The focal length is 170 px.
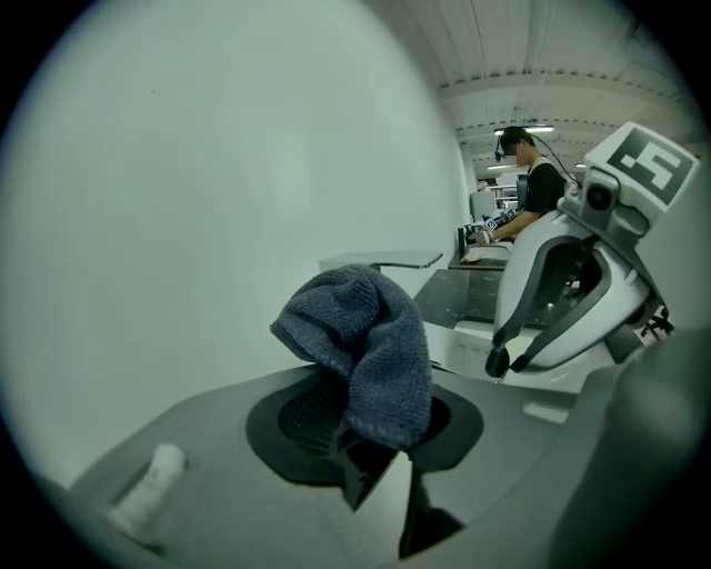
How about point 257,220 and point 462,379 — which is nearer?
point 462,379

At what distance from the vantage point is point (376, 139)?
0.279m

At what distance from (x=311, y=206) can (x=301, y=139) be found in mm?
89

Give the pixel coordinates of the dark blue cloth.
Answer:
(361, 357)

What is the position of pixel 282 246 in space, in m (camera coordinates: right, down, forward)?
(-0.075, -0.037, 0.160)

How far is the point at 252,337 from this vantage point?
0.136 metres

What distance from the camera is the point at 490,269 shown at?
70.2 cm

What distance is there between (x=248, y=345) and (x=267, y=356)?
2.3cm

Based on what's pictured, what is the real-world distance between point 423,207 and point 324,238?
42.4cm

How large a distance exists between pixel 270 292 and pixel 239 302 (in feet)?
0.100

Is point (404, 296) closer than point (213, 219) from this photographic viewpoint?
Yes

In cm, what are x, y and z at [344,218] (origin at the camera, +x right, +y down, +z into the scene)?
(-1.7, -8.9, 22.4)

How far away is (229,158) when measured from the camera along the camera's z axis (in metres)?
0.109

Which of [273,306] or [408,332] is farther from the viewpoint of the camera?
[273,306]

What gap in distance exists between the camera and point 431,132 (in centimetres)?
67.1

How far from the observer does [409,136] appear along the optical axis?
417 millimetres

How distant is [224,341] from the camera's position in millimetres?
117

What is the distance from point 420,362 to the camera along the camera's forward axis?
6.0 centimetres
